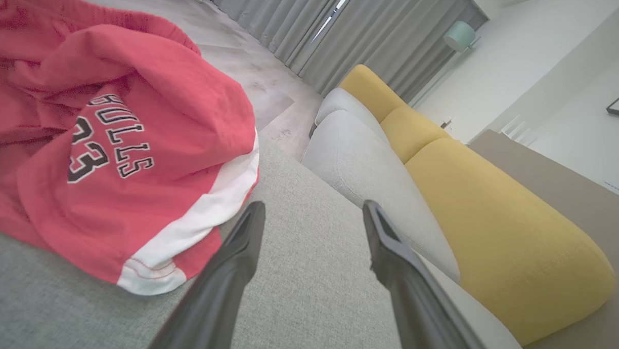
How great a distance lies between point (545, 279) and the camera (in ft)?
2.129

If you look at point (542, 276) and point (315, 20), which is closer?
point (542, 276)

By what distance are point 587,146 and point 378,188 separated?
1.528 meters

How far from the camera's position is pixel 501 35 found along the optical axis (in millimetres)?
2521

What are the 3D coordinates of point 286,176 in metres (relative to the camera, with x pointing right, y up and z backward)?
(-0.034, -0.003, -0.365)

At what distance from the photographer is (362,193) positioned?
2.183 feet

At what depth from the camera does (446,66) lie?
323.8 cm

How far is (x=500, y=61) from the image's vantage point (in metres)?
2.195

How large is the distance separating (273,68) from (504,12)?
276.8 cm

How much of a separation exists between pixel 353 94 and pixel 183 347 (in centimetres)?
291.6

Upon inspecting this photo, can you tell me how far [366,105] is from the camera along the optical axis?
109.36 inches

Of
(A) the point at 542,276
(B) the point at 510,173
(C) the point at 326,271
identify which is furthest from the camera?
(B) the point at 510,173

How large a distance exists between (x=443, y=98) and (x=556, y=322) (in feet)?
8.113

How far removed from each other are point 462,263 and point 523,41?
232.7 cm

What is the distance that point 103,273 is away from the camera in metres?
0.133

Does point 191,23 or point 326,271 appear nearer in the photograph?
point 326,271

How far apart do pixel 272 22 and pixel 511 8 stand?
281.4cm

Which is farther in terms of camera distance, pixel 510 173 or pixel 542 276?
pixel 510 173

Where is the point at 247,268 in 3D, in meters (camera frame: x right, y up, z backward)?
(-0.020, -0.030, -0.078)

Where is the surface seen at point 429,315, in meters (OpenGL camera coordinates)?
(0.029, -0.034, -0.058)

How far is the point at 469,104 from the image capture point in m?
2.153

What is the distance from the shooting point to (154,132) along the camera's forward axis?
0.166m

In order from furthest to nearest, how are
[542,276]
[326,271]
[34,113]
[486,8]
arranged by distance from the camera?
[486,8]
[542,276]
[326,271]
[34,113]
